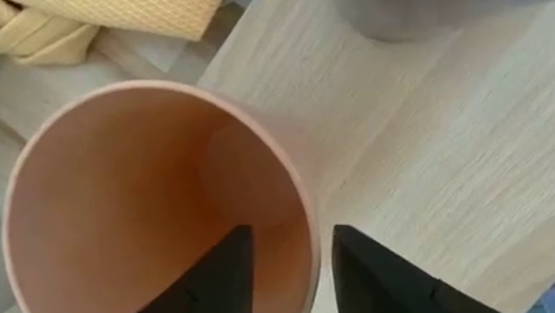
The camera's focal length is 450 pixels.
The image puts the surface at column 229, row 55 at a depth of 8.9 in.
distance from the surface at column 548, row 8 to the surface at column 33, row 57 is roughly 10.9 in
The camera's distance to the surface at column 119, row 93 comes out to 3.9 in.
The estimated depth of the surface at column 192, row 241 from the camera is 7.1 in.
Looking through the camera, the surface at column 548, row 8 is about 8.0 in away.
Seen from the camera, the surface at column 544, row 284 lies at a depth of 8.5 in.
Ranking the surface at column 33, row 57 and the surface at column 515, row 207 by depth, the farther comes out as the surface at column 33, row 57.
